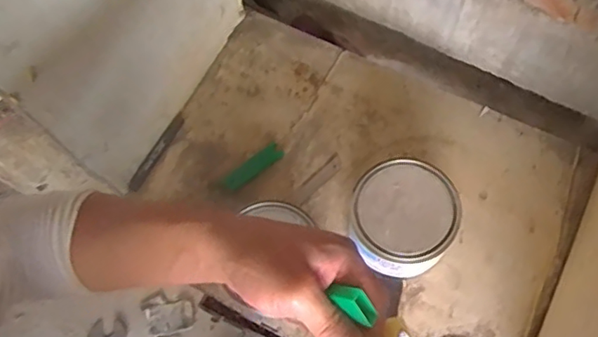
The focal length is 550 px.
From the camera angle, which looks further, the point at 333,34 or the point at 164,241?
the point at 333,34

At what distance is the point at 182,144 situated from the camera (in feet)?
2.681

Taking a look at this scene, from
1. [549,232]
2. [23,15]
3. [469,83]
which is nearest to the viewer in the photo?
[23,15]

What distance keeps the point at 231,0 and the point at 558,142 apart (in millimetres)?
521

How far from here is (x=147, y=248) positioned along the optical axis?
37.6 cm

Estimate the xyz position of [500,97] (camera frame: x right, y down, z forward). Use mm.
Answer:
(324, -114, 893)

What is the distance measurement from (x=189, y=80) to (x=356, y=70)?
0.831ft

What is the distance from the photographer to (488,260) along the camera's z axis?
73.8 cm

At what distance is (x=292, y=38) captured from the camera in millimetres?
879

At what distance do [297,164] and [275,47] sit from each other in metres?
0.205

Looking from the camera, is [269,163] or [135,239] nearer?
[135,239]

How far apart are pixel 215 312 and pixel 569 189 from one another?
0.745m

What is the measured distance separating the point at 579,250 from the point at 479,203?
5.36 inches

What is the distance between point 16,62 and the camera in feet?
1.654

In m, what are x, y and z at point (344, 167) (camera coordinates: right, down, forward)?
(0.065, -0.002, 0.796)

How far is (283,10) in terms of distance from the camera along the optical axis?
1.009m

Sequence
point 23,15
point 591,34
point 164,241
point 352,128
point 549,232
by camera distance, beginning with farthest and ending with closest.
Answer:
point 352,128, point 549,232, point 591,34, point 23,15, point 164,241

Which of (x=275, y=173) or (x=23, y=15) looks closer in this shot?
(x=23, y=15)

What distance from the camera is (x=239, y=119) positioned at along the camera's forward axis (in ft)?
2.721

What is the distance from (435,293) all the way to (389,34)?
1.487 feet

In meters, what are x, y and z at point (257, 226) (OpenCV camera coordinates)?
(-0.026, 0.036, 0.348)

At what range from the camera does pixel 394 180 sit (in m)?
0.693

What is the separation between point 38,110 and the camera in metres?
0.559
